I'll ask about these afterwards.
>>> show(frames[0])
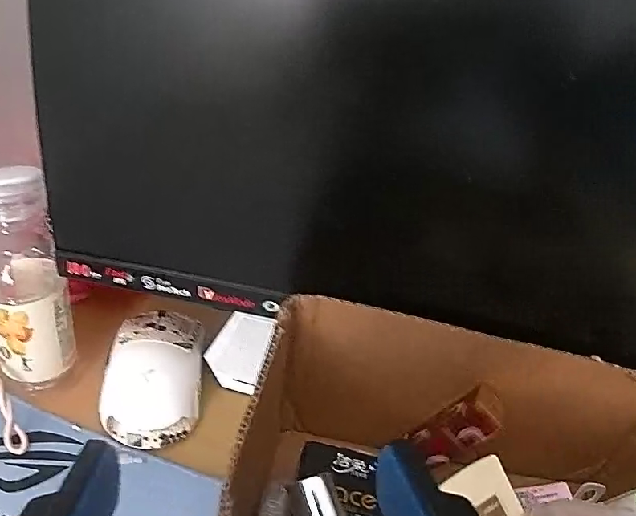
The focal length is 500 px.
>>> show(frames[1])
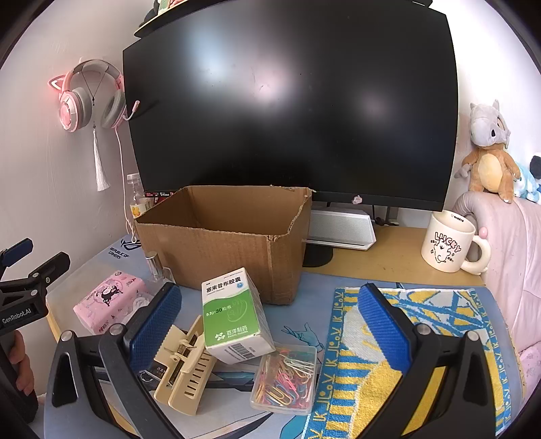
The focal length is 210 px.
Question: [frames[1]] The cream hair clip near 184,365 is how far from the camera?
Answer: About 5.1 inches.

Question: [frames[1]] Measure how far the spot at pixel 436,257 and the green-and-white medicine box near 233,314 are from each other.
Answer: About 13.4 inches.

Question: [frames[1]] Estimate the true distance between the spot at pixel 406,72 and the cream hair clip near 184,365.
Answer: About 16.8 inches.

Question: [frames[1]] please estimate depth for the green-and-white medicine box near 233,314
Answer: About 6.2 inches.

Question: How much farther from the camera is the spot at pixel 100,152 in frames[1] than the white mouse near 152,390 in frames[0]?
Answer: 3.4 inches.

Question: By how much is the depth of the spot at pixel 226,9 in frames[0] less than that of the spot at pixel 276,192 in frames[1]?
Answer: 6.2 inches.

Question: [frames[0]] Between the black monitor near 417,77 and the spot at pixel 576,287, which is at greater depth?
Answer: The spot at pixel 576,287.

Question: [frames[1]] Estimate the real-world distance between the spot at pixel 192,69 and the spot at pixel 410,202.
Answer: About 16.9 inches.

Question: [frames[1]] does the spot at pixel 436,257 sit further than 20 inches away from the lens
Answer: No.

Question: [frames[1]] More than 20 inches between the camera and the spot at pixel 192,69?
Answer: No.

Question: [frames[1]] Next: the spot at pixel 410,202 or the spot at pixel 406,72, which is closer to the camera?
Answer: The spot at pixel 406,72.

